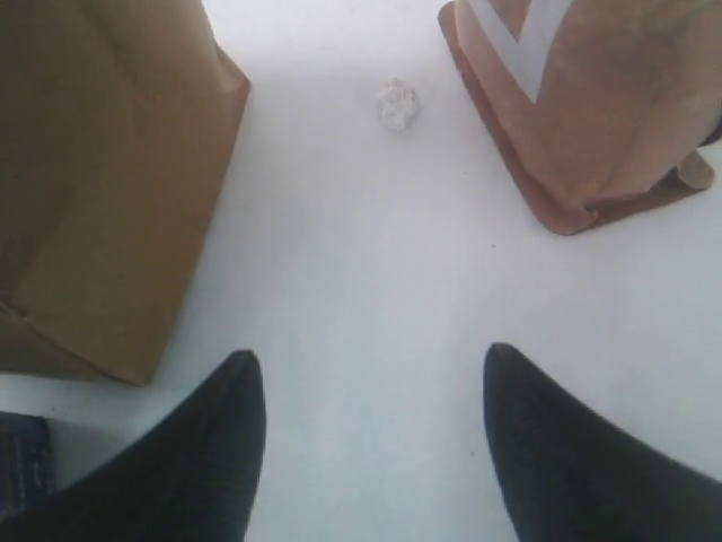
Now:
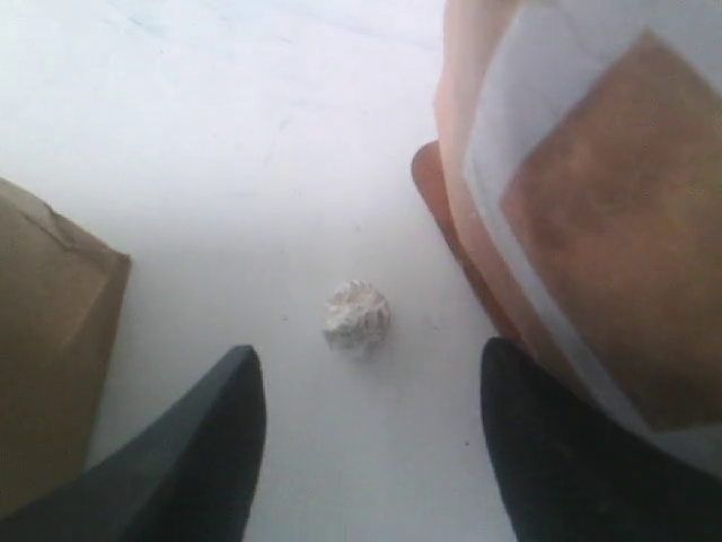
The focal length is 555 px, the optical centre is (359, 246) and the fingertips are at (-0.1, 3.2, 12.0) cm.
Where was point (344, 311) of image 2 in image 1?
[389, 88]
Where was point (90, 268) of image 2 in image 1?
[229, 75]
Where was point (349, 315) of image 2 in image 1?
[393, 90]
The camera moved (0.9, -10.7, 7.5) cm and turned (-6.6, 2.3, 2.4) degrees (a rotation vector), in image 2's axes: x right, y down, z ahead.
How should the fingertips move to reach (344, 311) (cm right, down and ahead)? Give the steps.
Same point in image 1: (389, 88)
Lens distortion: small
With the camera's turn undone = (389, 88) rotated by (6.6, -2.3, -2.4) degrees = (359, 16)
Shift in y = 16 − 311 = -295 px
Pixels from centre = 16 − 246 = -230 px
Depth = (focal length × move down − pixels from centre × move ahead) ÷ shift = (555 × (-10.7) − (-230) × 7.5) ÷ (-295) = (-5938.5 − (-1725)) ÷ (-295) = -4213.5 ÷ (-295) = 14.3 cm
Right of the camera = (x − centre x) × depth ÷ focal length = (344 − 359) × 14.3 ÷ 555 = -0.4 cm
Down from the camera = (y − centre y) × depth ÷ focal length = (311 − 246) × 14.3 ÷ 555 = 1.7 cm
From the fingertips = (right, down, depth) − fingertips = (-0.4, 1.7, 14.3) − (-0.1, 3.2, 12.0) = (-0.3, -1.5, 2.3) cm
Between the fingers? no
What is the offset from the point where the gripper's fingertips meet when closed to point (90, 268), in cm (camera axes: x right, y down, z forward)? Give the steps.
Same point in image 1: (229, 75)
Lens distortion: small
With the camera's turn undone = (229, 75) rotated by (6.6, -2.3, -2.4) degrees = (190, 6)
Shift in y = 6 − 268 = -262 px
Pixels from centre = 6 − 246 = -240 px
Depth = (focal length × move down − pixels from centre × move ahead) ÷ shift = (555 × (-10.7) − (-240) × 7.5) ÷ (-262) = (-5938.5 − (-1800)) ÷ (-262) = -4138.5 ÷ (-262) = 15.8 cm
Right of the camera = (x − centre x) × depth ÷ focal length = (90 − 359) × 15.8 ÷ 555 = -7.7 cm
Down from the camera = (y − centre y) × depth ÷ focal length = (268 − 246) × 15.8 ÷ 555 = 0.6 cm
From the fingertips = (right, down, depth) − fingertips = (-7.7, 0.6, 15.8) − (-0.1, 3.2, 12.0) = (-7.6, -2.6, 3.8) cm
Between the fingers? no
